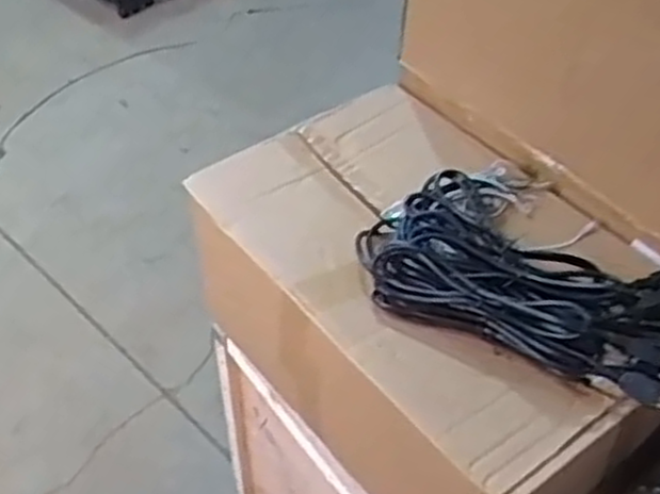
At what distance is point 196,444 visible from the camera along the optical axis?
1871 mm

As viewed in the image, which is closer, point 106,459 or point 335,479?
point 335,479

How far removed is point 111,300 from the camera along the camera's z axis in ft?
7.046

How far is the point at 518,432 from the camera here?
2.544ft

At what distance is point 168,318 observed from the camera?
214.2 cm

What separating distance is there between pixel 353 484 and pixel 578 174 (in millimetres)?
450

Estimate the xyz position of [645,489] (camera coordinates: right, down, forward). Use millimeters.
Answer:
(303, 234, 823)

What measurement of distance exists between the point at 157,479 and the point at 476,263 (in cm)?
117.9

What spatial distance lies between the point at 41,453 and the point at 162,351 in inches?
14.84

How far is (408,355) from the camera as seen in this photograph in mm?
861

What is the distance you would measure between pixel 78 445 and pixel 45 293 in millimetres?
427

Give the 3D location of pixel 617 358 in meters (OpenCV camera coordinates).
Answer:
(0.268, 0.104, 0.798)

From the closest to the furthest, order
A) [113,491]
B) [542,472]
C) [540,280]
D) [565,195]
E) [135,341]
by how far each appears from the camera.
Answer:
[542,472], [540,280], [565,195], [113,491], [135,341]

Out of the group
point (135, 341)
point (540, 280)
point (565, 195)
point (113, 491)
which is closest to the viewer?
point (540, 280)

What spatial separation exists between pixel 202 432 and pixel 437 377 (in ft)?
3.761

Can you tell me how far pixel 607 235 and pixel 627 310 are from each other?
11.4cm

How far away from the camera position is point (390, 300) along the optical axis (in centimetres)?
88.0

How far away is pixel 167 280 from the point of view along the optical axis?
2.183 metres

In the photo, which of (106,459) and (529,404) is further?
(106,459)

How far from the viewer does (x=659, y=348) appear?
0.801m

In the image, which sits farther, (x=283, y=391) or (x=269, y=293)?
(x=283, y=391)

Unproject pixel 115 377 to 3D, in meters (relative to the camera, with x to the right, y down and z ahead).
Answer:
(-0.516, 0.315, 2.004)

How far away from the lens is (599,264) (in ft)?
2.950
